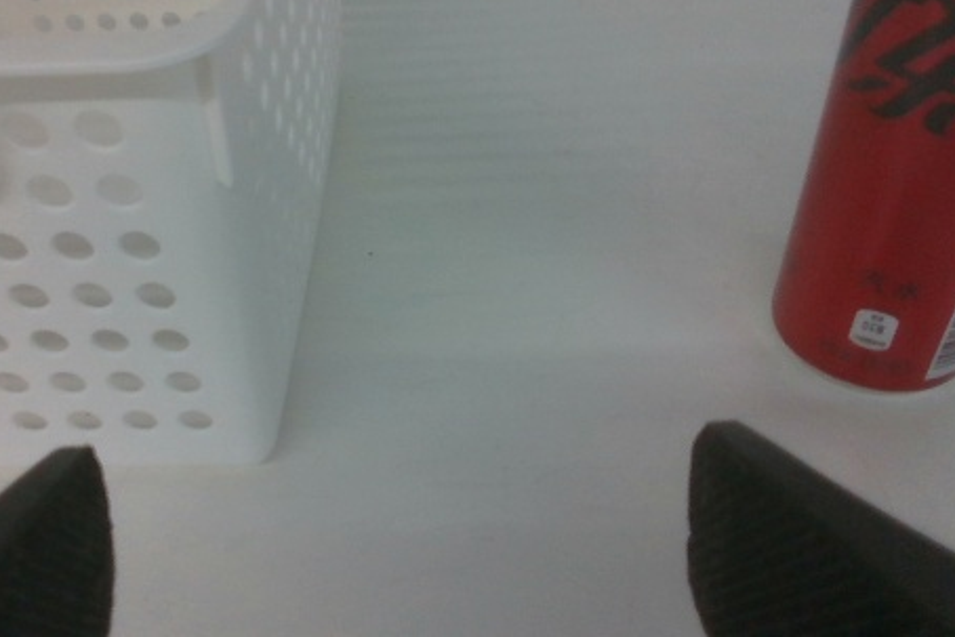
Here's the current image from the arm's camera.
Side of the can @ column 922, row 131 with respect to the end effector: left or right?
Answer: Right
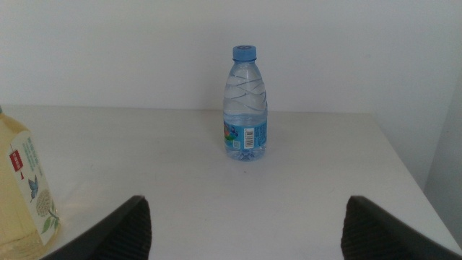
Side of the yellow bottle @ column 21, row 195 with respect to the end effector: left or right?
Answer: Left
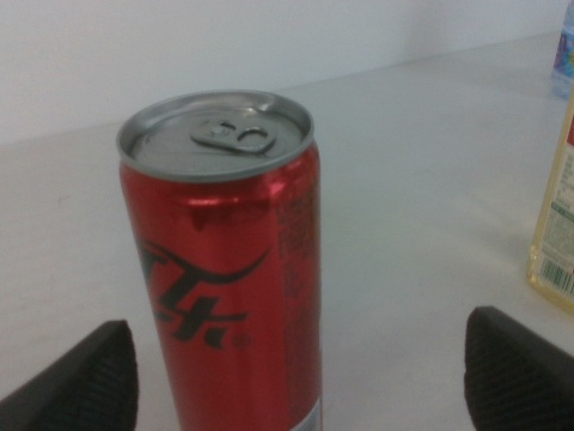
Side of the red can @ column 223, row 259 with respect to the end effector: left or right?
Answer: Left
